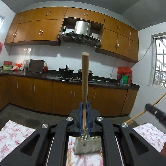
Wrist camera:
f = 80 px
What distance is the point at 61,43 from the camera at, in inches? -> 68.3 inches.
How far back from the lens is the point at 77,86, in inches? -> 55.5 inches.
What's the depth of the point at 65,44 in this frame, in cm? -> 175.4 centimeters.
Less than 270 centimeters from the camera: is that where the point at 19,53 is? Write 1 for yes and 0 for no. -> 1
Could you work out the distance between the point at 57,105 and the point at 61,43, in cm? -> 143.1 centimeters.
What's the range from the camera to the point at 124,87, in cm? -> 163.3 centimeters.
